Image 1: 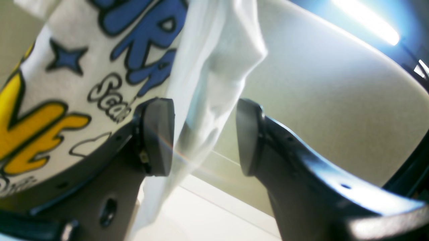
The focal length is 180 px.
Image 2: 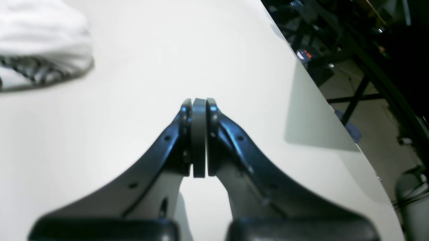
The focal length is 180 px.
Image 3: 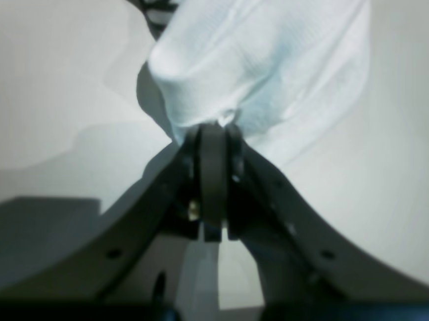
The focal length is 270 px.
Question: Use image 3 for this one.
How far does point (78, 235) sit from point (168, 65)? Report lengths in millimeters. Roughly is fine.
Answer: 88

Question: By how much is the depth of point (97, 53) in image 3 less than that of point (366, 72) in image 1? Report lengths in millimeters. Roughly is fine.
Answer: 233

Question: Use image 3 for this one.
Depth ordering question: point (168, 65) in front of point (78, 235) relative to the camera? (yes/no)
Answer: yes

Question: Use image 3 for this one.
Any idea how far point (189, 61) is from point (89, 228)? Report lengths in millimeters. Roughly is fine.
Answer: 90

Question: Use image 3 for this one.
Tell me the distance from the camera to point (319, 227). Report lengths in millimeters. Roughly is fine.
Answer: 64

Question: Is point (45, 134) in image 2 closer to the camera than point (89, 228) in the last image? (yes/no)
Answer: no

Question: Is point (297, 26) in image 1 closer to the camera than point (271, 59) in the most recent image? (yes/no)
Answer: no

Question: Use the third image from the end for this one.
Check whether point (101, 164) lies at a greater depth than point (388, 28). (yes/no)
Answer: no

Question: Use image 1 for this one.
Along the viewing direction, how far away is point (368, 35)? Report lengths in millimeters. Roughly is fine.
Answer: 587

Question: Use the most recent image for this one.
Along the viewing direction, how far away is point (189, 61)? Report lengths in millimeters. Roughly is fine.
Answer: 111

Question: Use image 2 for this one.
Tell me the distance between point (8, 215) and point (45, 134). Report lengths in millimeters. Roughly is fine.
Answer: 75

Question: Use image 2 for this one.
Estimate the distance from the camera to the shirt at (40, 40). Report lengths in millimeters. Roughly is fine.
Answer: 198

